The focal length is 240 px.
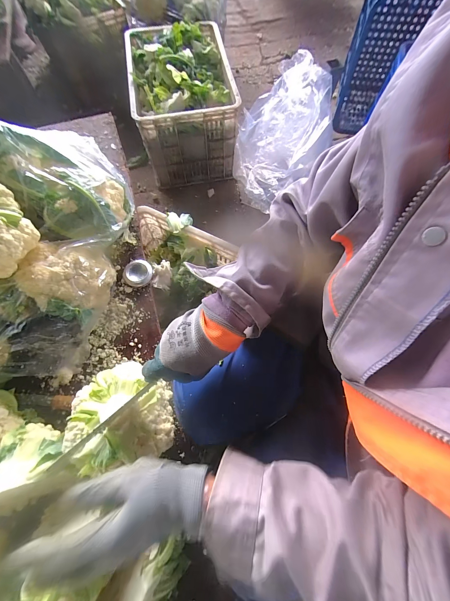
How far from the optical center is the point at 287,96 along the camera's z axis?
816mm

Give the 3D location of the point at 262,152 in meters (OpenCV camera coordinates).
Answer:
(0.157, -0.618, 0.990)

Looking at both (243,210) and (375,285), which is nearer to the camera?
(375,285)

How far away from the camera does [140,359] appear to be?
0.488 m

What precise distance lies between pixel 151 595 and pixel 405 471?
37.7cm

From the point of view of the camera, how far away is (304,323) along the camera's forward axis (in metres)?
0.366

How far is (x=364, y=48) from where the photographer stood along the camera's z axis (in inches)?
35.34

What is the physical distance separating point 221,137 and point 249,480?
3.403ft

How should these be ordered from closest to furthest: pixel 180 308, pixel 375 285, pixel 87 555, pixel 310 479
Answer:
pixel 375 285, pixel 87 555, pixel 310 479, pixel 180 308

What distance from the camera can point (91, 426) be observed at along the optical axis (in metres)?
0.345

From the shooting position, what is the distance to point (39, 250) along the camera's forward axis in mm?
424

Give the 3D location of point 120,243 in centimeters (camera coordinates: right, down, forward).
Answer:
(-25.3, -13.6, 57.3)

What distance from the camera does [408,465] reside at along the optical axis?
0.162 meters

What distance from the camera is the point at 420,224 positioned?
0.520ft

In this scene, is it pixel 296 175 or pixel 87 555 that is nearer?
pixel 87 555

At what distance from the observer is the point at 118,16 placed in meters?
1.155

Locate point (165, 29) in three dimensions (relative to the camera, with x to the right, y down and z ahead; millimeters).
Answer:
(-254, -1162, 1022)

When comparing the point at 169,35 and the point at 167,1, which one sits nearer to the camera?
the point at 169,35

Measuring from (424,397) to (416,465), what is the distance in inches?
1.76

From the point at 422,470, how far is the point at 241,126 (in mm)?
1086

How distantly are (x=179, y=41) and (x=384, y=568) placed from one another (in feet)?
5.498

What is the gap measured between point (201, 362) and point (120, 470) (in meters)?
0.133

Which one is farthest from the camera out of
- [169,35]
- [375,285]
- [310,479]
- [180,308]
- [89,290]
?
[169,35]
